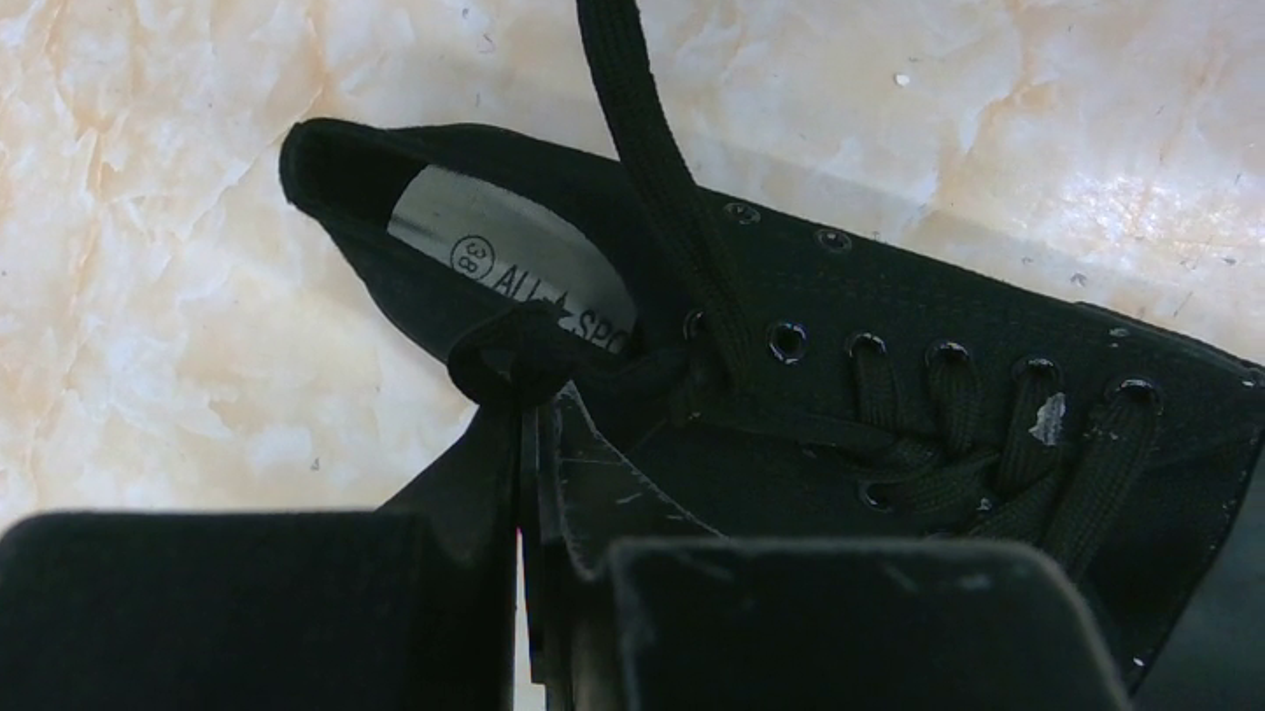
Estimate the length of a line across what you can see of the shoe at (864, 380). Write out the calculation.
Physical span ≈ 16.4 cm
Endpoints: (515, 134), (1183, 606)
Span in pixels = sqrt((1183 - 515)^2 + (606 - 134)^2) = 818 px
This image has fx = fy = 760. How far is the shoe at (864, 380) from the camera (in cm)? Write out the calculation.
Distance from the camera = focal length * physical span / span in pixels = 760 * 16.4 / 818 = 15.2 cm
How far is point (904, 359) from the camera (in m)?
0.152
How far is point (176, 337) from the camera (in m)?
0.265
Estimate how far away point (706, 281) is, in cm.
14.5
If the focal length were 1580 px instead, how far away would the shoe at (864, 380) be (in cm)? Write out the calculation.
Distance from the camera = focal length * physical span / span in pixels = 1580 * 16.4 / 818 = 31.7 cm
